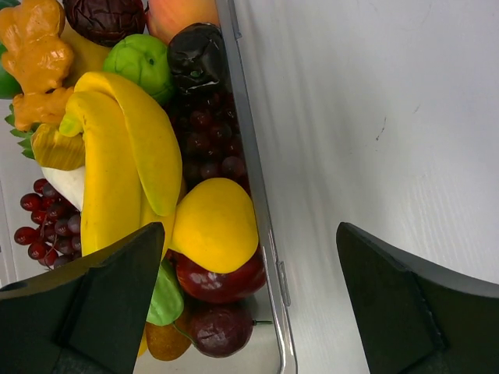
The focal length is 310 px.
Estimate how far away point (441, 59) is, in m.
0.281
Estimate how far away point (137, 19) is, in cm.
28.0
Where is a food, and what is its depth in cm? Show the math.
Location: (137, 58)
Edge pixels: (116, 45), (171, 79)
Apparent size = √((171 − 116)² + (79 − 45)²) = 65 px
Physical size ≈ 5.4 cm
Distance from the camera = focal length × physical size / apparent size = 310 × 5.4 / 65 = 25.8 cm
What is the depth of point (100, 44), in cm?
29.5
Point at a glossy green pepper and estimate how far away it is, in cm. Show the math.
Location: (167, 300)
Edge pixels: (161, 325), (175, 273)
Apparent size = √((175 − 161)² + (325 − 273)²) = 54 px
Physical size ≈ 4.9 cm
Distance from the camera = focal length × physical size / apparent size = 310 × 4.9 / 54 = 28.1 cm
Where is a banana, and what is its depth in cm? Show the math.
Location: (151, 135)
Edge pixels: (100, 72), (179, 192)
Apparent size = √((179 − 100)² + (192 − 72)²) = 144 px
Physical size ≈ 10.6 cm
Distance from the camera = focal length × physical size / apparent size = 310 × 10.6 / 144 = 22.8 cm
